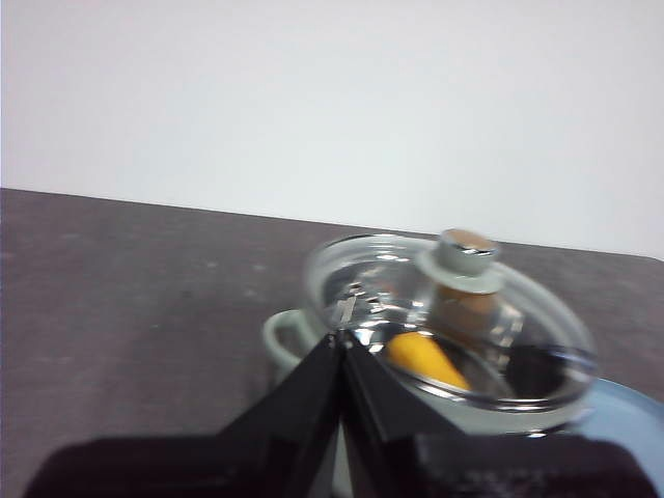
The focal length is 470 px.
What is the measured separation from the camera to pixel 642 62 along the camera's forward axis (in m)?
0.877

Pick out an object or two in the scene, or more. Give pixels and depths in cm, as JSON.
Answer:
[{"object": "corn", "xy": [426, 359], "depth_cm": 40.1}, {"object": "plate", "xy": [624, 414], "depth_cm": 51.5}, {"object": "lid", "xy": [458, 311], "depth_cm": 40.9}]

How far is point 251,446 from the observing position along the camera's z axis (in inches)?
2.21

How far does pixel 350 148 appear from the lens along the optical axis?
32.99 inches

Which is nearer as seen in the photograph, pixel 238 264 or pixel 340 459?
pixel 340 459

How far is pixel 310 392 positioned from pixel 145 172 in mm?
766

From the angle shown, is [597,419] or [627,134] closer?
[597,419]

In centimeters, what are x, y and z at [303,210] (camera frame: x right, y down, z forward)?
(-6.7, -7.4, 87.5)

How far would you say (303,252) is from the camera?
2.412 feet

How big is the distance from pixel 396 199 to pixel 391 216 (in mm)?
36

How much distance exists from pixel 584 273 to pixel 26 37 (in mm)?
998

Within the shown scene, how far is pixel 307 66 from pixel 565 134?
51.7 centimetres

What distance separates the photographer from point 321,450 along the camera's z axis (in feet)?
0.312

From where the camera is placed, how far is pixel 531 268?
86.8 centimetres

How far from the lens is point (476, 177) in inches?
36.23

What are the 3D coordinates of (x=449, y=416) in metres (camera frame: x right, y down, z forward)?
(0.066, 0.101, 0.285)

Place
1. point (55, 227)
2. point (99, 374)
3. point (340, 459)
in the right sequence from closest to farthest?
point (340, 459)
point (99, 374)
point (55, 227)

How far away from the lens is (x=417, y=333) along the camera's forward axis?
1.433 ft
